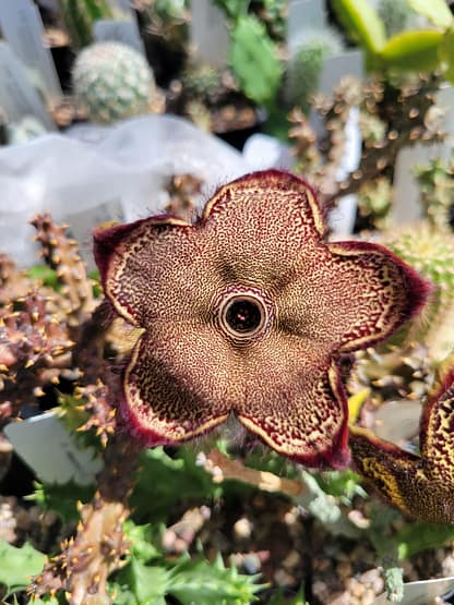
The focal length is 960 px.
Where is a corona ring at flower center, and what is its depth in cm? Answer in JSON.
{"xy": [243, 316], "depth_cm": 27.2}
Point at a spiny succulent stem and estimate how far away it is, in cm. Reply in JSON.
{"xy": [249, 475], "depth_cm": 29.6}
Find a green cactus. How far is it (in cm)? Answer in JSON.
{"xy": [254, 60], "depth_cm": 46.6}
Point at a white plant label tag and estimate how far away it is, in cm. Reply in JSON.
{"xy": [52, 450], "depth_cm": 33.3}
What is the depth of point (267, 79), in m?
0.476
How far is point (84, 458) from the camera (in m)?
0.342
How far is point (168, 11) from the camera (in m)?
0.507
